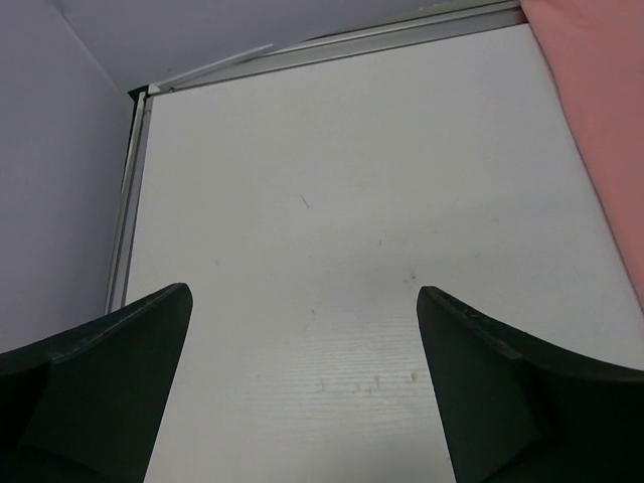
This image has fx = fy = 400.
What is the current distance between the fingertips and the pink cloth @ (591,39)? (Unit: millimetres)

444

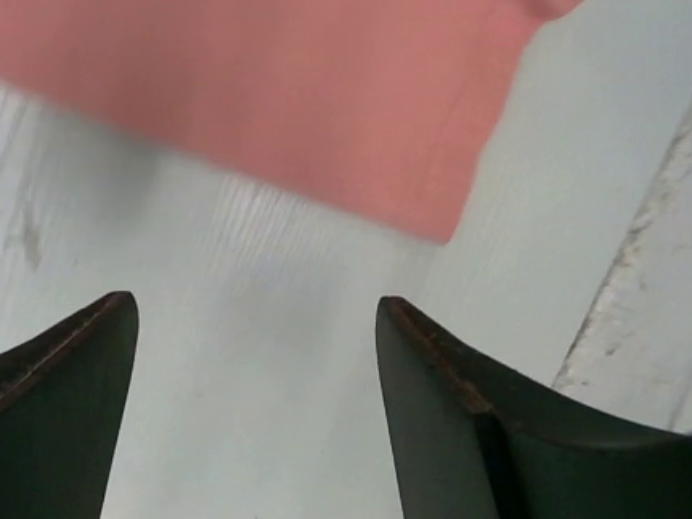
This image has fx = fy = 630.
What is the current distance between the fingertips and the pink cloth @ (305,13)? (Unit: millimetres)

153

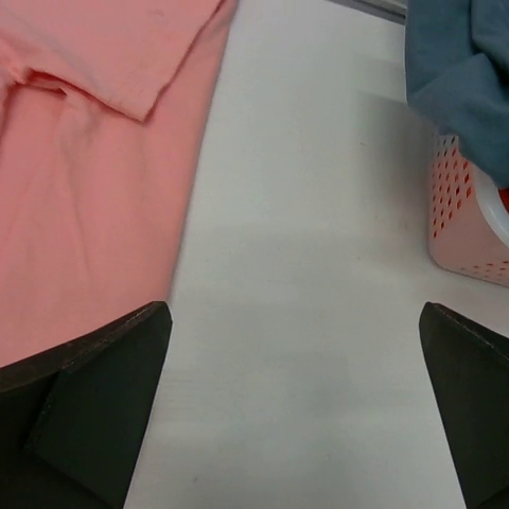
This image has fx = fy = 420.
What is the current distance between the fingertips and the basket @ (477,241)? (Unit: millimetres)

152

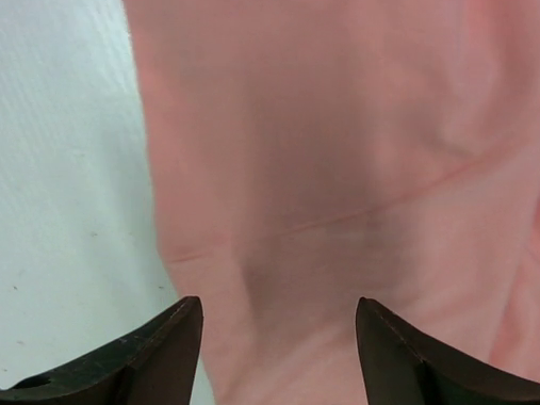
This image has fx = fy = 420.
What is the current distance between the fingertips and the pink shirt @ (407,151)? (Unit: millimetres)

79

